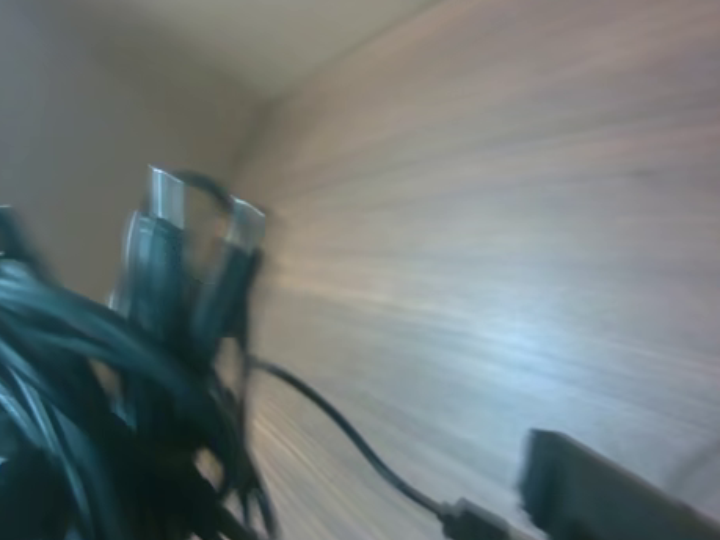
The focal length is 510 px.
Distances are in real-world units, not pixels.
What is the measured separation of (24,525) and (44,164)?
95.8 cm

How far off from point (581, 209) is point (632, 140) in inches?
1.99

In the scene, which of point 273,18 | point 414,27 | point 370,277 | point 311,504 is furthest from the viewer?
point 273,18

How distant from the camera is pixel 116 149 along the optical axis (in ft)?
2.99

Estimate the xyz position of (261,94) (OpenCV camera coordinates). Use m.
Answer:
(-0.203, -0.358, 1.022)

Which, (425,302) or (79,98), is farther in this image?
(79,98)

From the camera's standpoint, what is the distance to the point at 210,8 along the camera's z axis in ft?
2.68

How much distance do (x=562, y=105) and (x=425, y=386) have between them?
0.742 ft

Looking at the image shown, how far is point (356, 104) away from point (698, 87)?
433 millimetres

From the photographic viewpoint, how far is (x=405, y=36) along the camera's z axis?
65.2 centimetres

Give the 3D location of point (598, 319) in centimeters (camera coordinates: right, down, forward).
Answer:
(12.8, 2.7, 28.8)

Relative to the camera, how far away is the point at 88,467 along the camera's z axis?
0.09 meters

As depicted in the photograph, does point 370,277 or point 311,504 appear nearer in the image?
point 311,504

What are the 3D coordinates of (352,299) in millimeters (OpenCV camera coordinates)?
(-9, 27, 477)

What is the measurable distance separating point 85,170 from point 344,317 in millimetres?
679

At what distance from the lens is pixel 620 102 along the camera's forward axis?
0.35 meters

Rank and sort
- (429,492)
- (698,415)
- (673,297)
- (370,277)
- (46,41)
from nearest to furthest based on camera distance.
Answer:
(698,415)
(673,297)
(429,492)
(370,277)
(46,41)

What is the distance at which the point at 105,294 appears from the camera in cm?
92.4

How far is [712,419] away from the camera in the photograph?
23.0 centimetres

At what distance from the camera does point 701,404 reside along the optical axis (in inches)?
9.27

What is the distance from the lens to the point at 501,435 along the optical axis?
0.30 metres

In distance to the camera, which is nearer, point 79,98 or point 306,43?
point 306,43

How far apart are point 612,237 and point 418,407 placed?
0.16 m
